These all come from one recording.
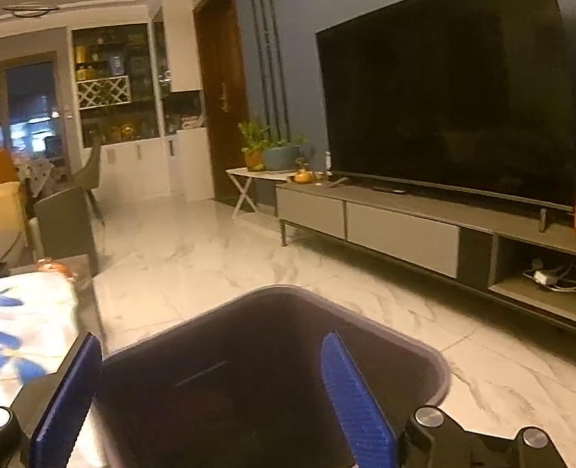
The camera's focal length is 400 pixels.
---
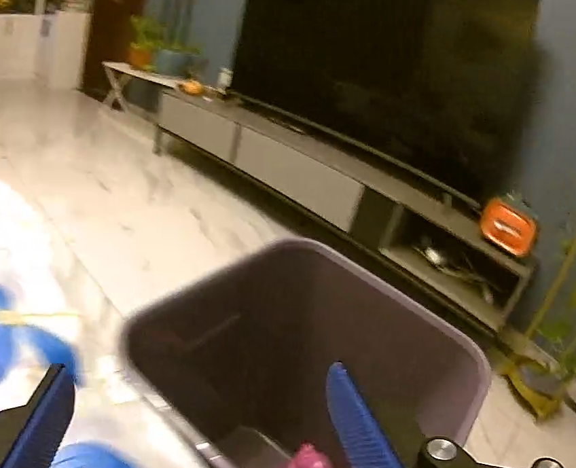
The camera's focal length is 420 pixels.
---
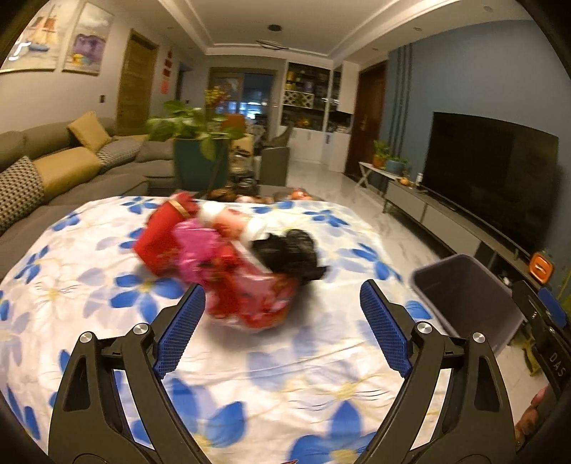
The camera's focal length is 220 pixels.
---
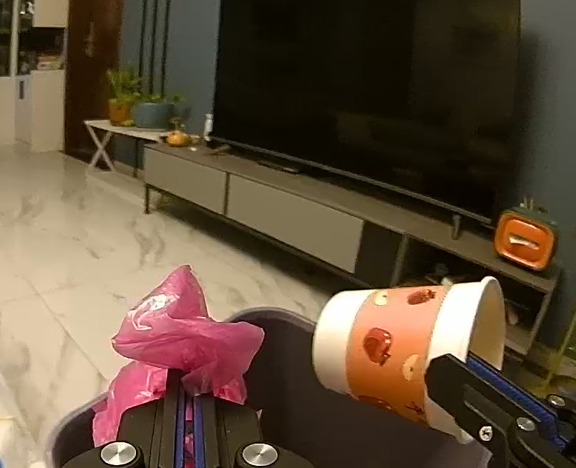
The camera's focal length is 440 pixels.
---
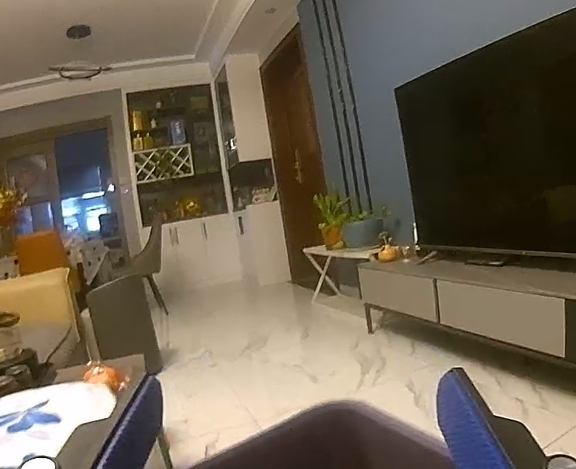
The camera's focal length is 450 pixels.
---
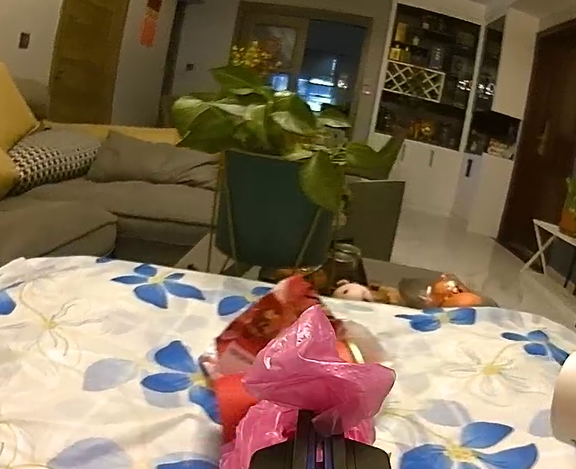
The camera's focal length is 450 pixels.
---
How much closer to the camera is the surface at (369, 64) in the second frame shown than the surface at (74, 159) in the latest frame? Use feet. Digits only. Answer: 0.9
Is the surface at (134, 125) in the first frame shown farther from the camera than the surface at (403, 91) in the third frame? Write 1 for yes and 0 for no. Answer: 1
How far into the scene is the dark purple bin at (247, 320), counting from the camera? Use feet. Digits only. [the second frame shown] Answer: 1.3
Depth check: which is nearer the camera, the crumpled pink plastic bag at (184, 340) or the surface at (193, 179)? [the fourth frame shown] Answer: crumpled pink plastic bag at (184, 340)
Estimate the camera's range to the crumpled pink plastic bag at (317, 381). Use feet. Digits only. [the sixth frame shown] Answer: 0.3
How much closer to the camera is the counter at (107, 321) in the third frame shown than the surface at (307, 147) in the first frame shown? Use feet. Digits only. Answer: 8.5
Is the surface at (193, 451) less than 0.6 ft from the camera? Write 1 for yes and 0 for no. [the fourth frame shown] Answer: 1
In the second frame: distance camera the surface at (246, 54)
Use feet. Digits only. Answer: 6.6
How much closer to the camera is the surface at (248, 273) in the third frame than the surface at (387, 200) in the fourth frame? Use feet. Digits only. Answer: 4.7
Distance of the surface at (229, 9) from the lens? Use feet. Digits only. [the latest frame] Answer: 15.6
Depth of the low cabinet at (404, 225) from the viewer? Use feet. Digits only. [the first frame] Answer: 5.0
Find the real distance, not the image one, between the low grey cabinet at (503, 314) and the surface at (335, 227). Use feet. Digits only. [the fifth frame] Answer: 4.9
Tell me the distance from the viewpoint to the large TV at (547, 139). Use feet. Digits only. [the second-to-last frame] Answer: 4.5
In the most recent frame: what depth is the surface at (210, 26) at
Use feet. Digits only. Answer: 15.8
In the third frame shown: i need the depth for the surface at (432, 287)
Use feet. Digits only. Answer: 1.2
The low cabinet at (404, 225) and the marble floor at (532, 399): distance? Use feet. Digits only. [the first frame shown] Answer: 2.7
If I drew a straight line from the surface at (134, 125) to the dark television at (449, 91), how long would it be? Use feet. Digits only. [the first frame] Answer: 13.7
